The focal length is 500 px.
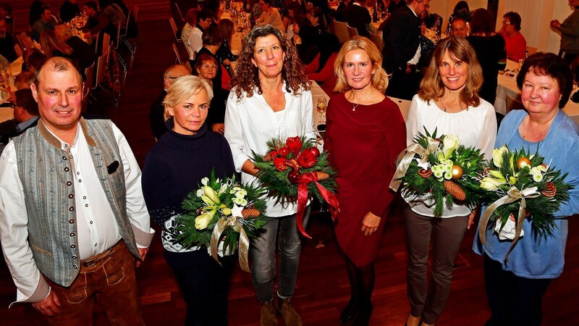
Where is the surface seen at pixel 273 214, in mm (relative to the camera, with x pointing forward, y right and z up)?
(3012, -93, -305)

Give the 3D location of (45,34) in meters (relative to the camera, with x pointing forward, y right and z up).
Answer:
(6.66, -3.22, 1.70)

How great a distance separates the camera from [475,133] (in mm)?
2777

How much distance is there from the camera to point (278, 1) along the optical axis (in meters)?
9.80

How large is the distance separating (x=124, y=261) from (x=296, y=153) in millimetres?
1095

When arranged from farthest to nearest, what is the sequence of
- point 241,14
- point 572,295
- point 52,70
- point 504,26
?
point 241,14 → point 504,26 → point 572,295 → point 52,70

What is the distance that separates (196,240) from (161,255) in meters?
2.01

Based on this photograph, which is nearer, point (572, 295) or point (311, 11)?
point (572, 295)

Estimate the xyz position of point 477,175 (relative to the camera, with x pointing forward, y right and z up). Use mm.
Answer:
(2561, 955, -64)

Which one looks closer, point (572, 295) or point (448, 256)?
point (448, 256)

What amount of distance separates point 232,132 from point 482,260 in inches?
94.4

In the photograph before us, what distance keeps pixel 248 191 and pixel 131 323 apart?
106 cm

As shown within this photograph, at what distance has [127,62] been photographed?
10.5 metres

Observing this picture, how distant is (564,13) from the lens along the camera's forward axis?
8672 millimetres

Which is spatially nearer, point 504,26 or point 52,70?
point 52,70

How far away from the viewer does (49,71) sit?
229 centimetres

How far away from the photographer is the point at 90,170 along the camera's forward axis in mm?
2445

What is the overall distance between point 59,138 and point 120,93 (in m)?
6.73

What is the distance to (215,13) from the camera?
29.4ft

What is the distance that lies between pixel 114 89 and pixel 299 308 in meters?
6.37

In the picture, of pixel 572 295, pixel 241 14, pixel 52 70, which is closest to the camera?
pixel 52 70

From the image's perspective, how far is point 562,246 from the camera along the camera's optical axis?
2631 mm

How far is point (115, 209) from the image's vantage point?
253cm
